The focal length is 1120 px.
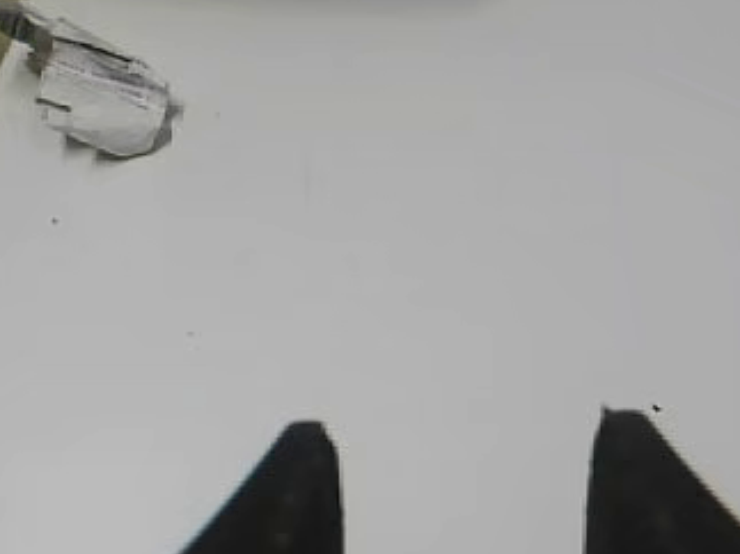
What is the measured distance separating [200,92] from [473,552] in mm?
231

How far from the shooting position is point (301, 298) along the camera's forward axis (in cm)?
40.8

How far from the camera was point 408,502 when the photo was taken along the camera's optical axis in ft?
1.175

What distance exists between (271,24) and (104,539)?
243mm

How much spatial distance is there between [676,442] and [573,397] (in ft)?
0.123

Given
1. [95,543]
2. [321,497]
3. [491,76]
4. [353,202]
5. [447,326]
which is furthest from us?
[491,76]

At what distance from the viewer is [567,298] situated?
0.403m

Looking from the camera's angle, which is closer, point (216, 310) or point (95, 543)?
point (95, 543)

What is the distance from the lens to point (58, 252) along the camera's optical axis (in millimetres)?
426

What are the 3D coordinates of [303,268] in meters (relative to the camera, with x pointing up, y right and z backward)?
(0.003, -0.024, -0.417)

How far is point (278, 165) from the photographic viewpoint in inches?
17.66

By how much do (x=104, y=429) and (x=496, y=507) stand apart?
131 millimetres

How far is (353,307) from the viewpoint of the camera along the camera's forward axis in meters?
0.405

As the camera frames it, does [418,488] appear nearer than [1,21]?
Yes

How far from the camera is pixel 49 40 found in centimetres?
46.6

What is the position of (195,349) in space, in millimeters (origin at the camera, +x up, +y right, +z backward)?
(-25, -60, -397)

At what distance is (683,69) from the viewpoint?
0.475m

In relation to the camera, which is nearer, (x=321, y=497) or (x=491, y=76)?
(x=321, y=497)

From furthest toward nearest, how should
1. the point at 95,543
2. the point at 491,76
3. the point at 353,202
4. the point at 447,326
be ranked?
the point at 491,76 > the point at 353,202 > the point at 447,326 > the point at 95,543

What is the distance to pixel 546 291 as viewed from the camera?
0.406 metres

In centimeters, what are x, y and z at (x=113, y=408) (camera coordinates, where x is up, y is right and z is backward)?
(-4.4, -8.4, -38.4)

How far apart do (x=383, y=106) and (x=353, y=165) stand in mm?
36

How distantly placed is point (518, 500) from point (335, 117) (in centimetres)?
18.5
